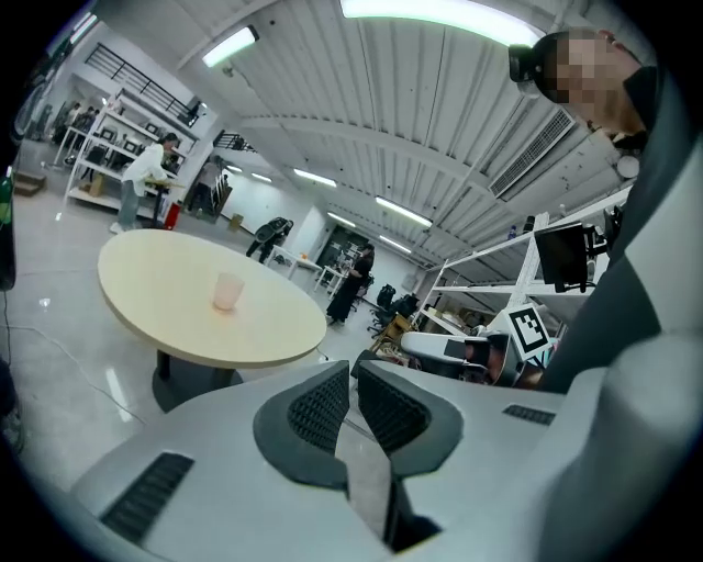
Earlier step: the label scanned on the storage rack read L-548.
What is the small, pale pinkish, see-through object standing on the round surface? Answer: It is a cup.
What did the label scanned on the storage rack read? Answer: The storage rack label read L-548.
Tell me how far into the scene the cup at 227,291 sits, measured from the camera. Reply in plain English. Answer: The camera's distance to the cup at 227,291 comes out to 40 cm.
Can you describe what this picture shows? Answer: A wide-angle view past a dark two-jawed gripper shows a large indoor workspace with a round table, shelving and several people under a white ribbed ceiling.
